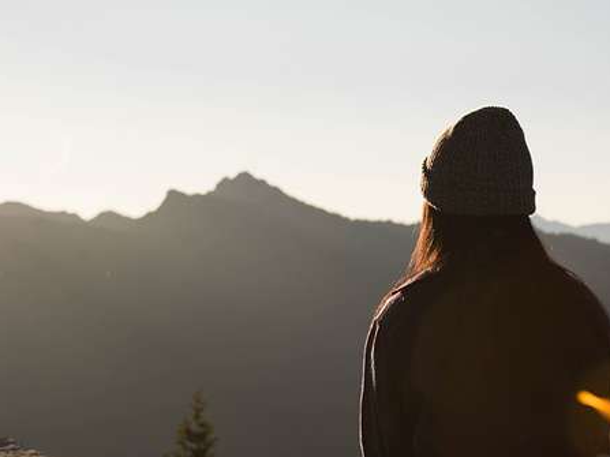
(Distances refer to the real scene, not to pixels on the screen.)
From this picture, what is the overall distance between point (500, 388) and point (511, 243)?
415 mm

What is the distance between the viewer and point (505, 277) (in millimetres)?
2162

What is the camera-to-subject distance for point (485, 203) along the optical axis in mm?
2274

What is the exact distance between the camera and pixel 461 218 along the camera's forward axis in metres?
2.34

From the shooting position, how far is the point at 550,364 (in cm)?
213

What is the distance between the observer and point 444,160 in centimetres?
234

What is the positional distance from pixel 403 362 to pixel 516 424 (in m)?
0.33

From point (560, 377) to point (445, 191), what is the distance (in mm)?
582

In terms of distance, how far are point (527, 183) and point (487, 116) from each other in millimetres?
219

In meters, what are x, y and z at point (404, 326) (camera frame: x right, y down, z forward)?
(0.25, 0.25, 2.11)

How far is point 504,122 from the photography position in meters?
2.35

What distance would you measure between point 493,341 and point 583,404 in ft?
1.08

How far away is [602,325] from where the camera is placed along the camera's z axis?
223 centimetres

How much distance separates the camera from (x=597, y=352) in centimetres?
222

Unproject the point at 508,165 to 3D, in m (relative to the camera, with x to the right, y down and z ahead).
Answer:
(0.56, -0.17, 2.30)

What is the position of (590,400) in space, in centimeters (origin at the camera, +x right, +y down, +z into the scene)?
(76, 46, 221)

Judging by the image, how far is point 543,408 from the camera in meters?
2.13

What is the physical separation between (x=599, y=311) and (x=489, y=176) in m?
0.47
